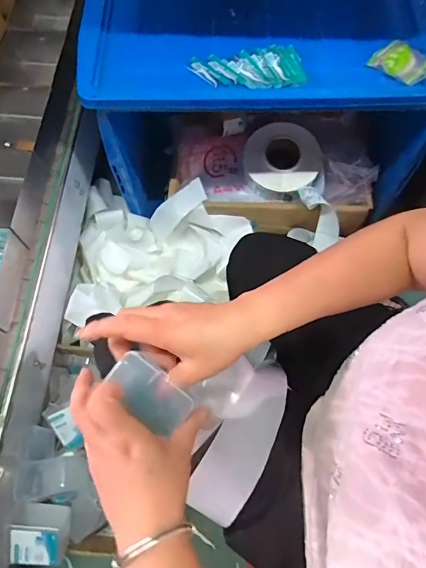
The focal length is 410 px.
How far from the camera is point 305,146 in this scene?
0.930 meters

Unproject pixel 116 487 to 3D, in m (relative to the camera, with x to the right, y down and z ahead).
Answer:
(-0.073, 0.154, 0.315)

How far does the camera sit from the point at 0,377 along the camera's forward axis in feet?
2.134

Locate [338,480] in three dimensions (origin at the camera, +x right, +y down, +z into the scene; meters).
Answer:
(0.097, 0.151, 0.318)

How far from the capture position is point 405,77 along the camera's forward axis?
692mm

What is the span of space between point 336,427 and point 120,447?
0.599 feet

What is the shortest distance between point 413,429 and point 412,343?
0.058 metres

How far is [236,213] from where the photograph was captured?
94.4cm

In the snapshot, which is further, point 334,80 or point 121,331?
point 334,80

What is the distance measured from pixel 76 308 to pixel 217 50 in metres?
0.562

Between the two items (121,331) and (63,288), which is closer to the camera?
(121,331)

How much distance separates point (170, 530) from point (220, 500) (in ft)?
0.674

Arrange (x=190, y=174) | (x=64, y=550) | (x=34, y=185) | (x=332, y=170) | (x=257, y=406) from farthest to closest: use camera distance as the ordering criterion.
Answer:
(x=190, y=174), (x=332, y=170), (x=34, y=185), (x=64, y=550), (x=257, y=406)

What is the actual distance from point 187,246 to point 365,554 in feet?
2.524

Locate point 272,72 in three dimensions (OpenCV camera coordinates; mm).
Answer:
(102, -367, 694)

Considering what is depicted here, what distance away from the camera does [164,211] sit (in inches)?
36.88

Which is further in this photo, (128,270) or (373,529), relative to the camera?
(128,270)

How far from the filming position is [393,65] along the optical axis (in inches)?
27.05

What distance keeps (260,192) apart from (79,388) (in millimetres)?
742

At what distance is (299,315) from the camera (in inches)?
15.06

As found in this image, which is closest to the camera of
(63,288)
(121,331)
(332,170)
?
(121,331)

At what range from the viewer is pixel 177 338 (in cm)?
34.3

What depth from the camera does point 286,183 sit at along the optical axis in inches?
36.55
